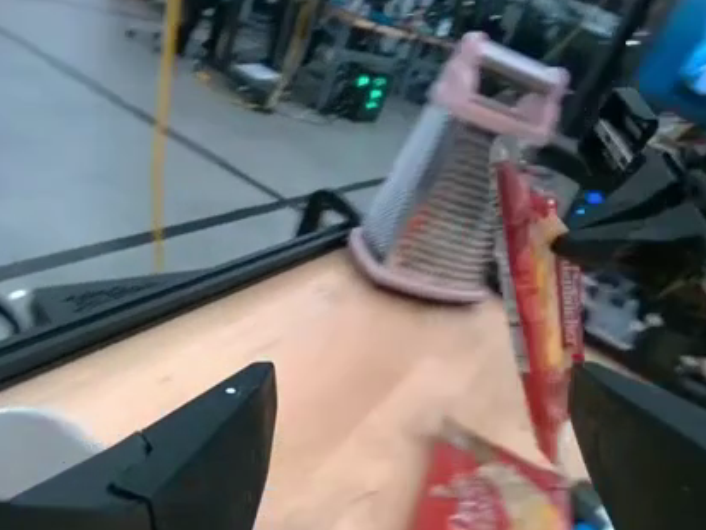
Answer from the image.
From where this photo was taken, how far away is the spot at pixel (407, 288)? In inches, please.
approx. 22.3 in
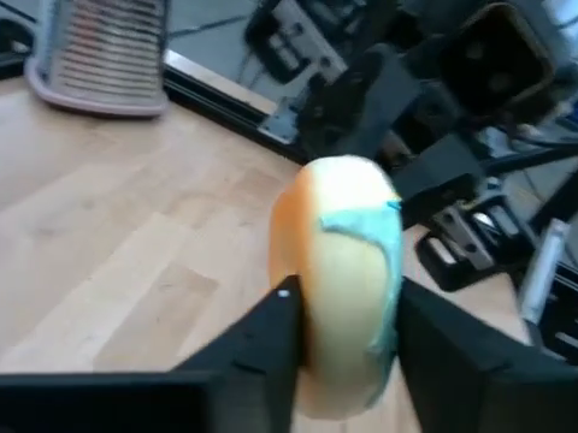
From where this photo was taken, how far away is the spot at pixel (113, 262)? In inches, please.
approx. 13.4 in
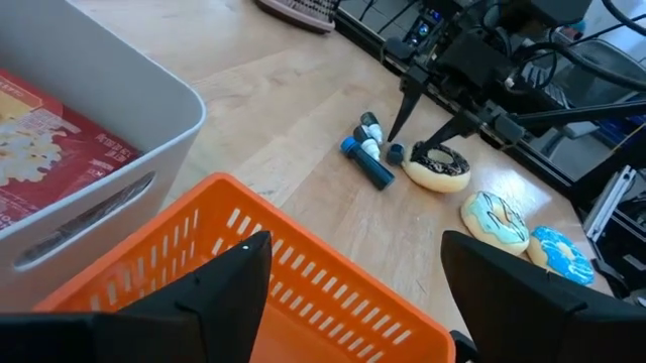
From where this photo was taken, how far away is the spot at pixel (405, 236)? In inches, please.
approx. 12.0 in
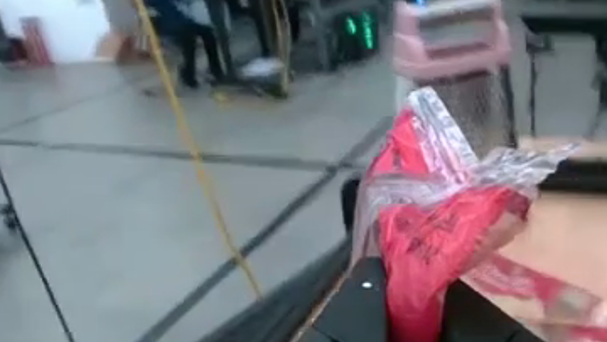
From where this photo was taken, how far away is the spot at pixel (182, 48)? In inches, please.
approx. 194.1 in
